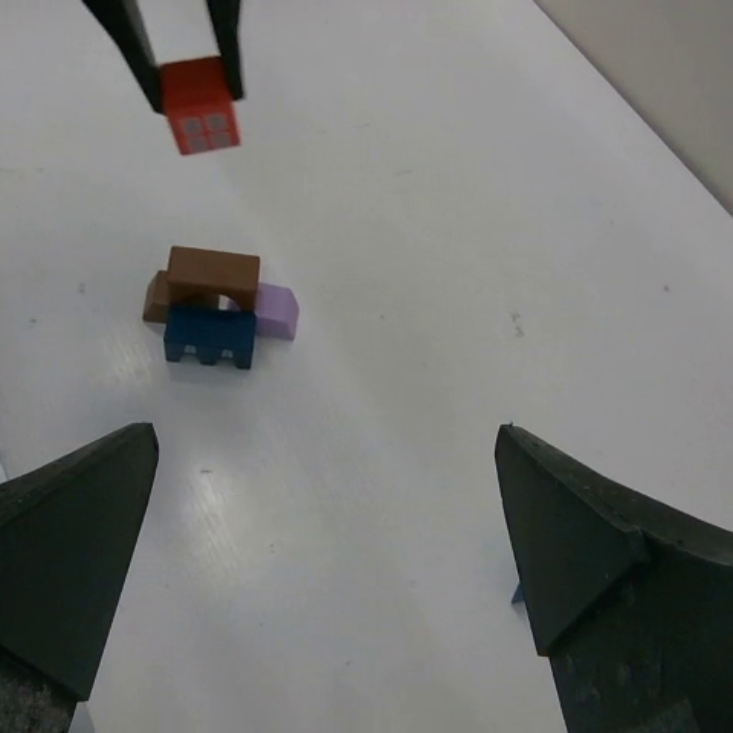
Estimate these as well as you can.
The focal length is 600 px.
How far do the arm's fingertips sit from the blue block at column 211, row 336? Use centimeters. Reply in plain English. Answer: Around 26.9 centimeters, I'd say.
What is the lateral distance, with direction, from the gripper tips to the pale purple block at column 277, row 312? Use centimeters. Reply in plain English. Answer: My estimate is 4.5 centimeters left.
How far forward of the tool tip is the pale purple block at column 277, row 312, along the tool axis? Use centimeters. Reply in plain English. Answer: Close to 22.0 centimeters.
